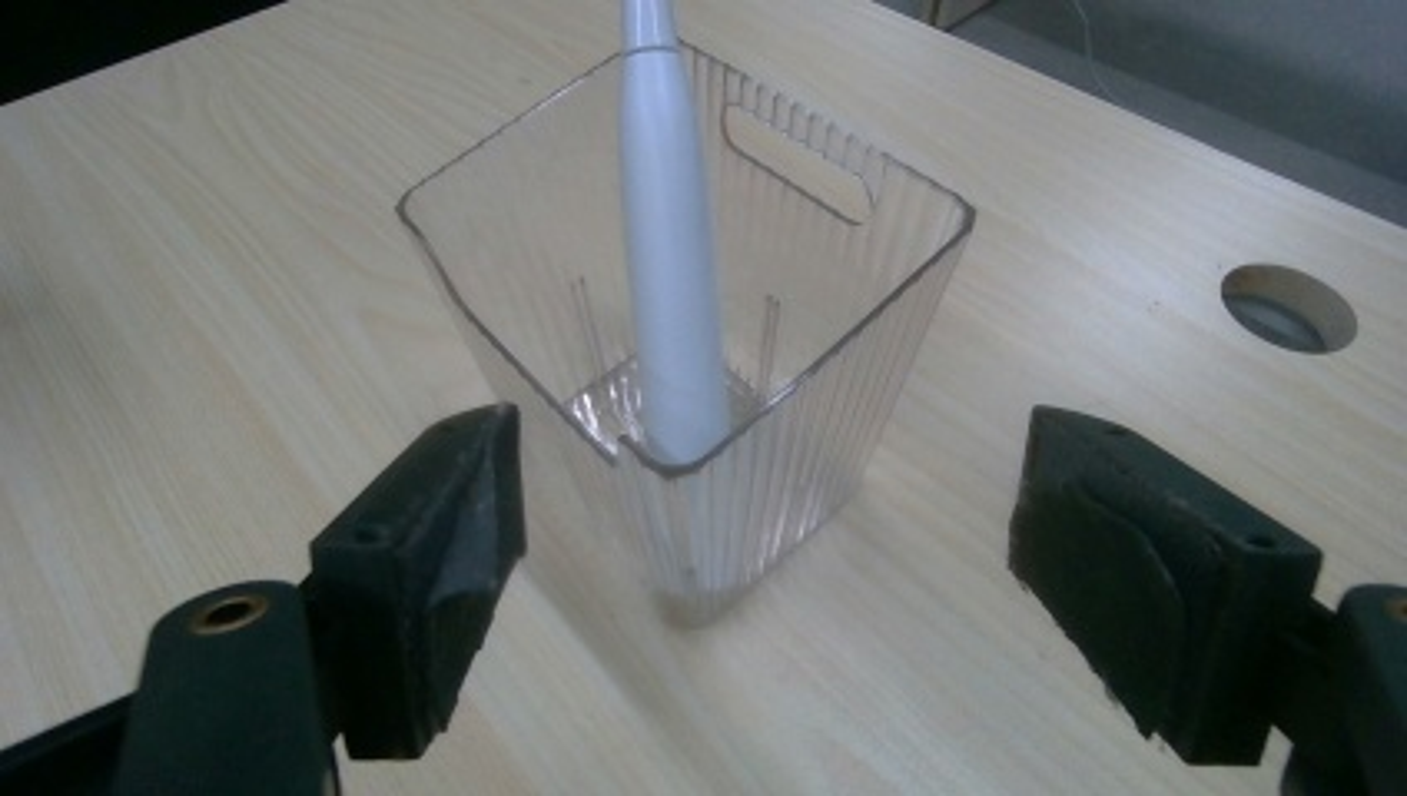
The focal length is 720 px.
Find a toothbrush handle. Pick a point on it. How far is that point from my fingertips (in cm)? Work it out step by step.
Where the fingertips would meet: at (759, 439), depth ≈ 11.2 cm
Toothbrush handle: at (671, 283), depth ≈ 18.6 cm
Forward = object depth - fingertip depth = 18.6 - 11.2 = 7.4 cm
Right of the fingertips ≈ -1.7 cm
Down from the fingertips ≈ -3.6 cm
Total distance = √(forward² + right² + down²) = √(7.4² + (-1.7)² + (-3.6)²) = 8.4 cm
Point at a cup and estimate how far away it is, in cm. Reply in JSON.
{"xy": [798, 412], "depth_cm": 14.4}
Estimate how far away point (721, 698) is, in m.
0.207
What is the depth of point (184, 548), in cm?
23.6
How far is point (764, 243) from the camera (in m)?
0.213
